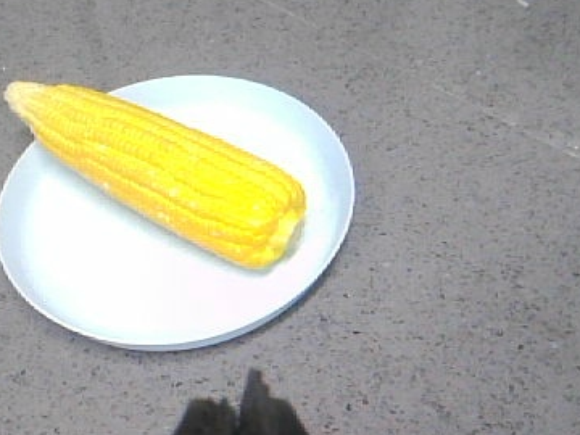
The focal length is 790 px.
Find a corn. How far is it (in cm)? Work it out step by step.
Position in the image: (213, 192)
Opposite edges: (128, 205), (171, 120)
Size in pixels = sqrt((171 - 128)^2 + (205 - 120)^2) = 95 px
Actual size ≈ 4.7 cm
Distance = focal length * actual size / size in pixels = 790 * 4.7 / 95 = 39.1 cm
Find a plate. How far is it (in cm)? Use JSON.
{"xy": [99, 268], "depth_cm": 39.8}
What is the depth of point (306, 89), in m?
0.472
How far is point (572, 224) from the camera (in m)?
0.390
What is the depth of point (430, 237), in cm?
39.4
